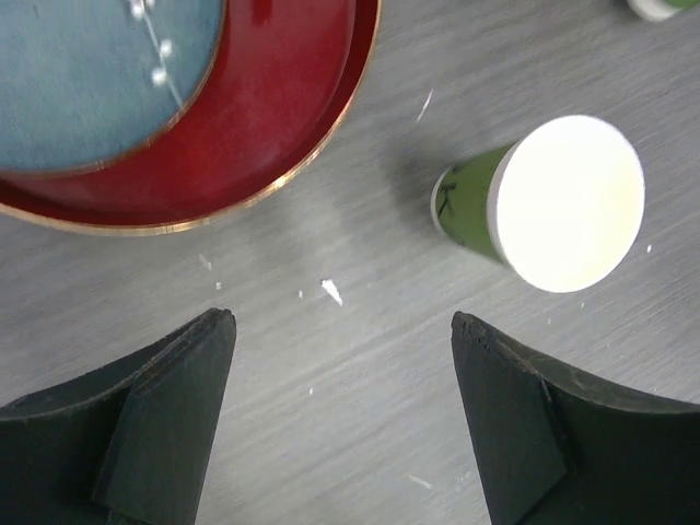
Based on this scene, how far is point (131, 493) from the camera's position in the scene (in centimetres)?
7.8

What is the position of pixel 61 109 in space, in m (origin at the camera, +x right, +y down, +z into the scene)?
(-0.159, -0.085, 0.233)

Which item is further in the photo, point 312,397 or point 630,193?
point 312,397

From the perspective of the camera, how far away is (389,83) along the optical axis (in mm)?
295

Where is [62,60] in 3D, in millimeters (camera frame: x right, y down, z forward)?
(-158, -112, 233)

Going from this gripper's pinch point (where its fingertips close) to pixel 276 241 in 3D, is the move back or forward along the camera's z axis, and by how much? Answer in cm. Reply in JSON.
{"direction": "forward", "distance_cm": 14.2}

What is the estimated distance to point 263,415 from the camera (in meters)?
0.307

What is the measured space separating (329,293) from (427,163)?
0.117 m

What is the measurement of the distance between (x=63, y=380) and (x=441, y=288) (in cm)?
26.4

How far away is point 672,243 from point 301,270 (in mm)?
330

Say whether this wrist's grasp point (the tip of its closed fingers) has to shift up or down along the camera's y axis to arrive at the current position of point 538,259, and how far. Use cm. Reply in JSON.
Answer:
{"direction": "up", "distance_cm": 2.1}

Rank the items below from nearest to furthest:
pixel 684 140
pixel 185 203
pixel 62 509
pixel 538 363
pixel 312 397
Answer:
1. pixel 62 509
2. pixel 538 363
3. pixel 185 203
4. pixel 312 397
5. pixel 684 140

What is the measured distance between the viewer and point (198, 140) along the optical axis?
266mm

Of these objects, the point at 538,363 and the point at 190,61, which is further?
the point at 190,61

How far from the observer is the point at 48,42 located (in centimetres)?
23.0

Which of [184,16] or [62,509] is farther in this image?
[184,16]

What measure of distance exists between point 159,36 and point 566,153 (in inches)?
9.03

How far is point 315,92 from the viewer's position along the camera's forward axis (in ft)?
0.914

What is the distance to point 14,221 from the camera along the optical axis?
9.92 inches

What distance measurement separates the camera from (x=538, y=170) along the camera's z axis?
0.210 meters

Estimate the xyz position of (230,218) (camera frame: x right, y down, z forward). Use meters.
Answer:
(-0.079, -0.031, 0.282)

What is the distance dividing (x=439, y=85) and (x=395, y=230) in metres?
0.107

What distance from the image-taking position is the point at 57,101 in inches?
9.15

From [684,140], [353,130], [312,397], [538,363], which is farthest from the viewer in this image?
[684,140]

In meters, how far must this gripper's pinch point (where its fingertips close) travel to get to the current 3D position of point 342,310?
0.162

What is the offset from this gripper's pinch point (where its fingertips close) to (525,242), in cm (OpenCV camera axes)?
(9.1, -3.0, 6.5)

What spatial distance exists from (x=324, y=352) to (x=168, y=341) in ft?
0.684
